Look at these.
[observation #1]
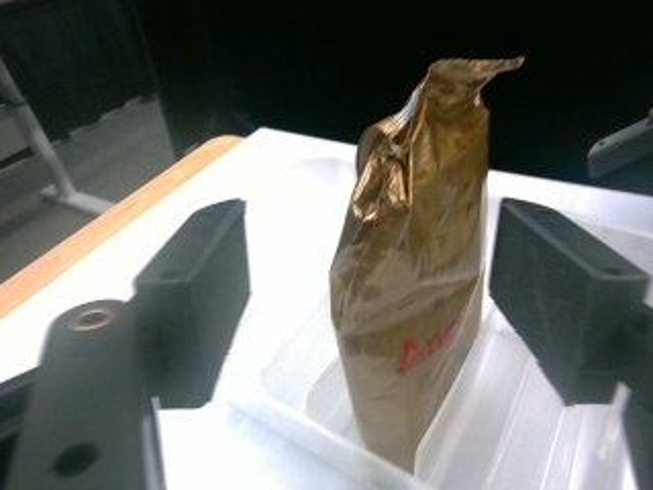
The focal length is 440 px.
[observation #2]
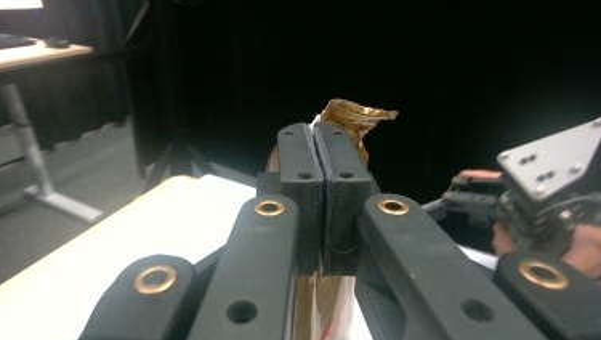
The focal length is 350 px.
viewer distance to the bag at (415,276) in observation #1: 5.2 inches
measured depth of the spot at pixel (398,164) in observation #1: 5.0 inches
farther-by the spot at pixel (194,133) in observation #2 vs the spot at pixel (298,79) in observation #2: 13.1 inches
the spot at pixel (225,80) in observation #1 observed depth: 55.7 inches
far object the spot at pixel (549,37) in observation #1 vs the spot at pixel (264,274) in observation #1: the spot at pixel (549,37) in observation #1
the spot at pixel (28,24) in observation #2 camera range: 60.5 inches
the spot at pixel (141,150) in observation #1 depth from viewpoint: 78.6 inches
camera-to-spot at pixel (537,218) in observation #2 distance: 11.8 inches
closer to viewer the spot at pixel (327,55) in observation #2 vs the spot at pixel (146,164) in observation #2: the spot at pixel (327,55) in observation #2
